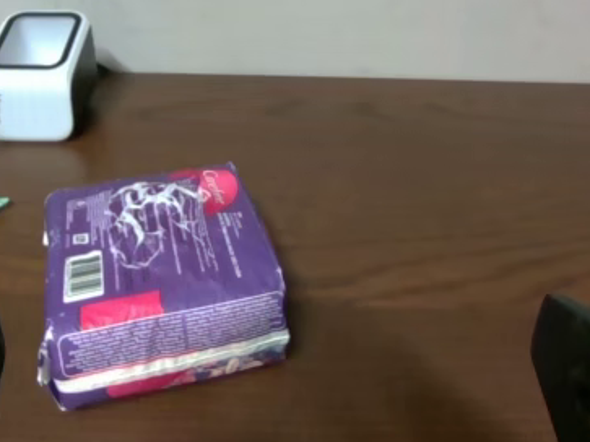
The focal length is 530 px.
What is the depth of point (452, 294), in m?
0.32
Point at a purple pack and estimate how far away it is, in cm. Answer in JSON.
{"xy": [164, 288], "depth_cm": 23.9}
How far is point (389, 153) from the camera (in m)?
0.46
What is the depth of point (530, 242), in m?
0.36
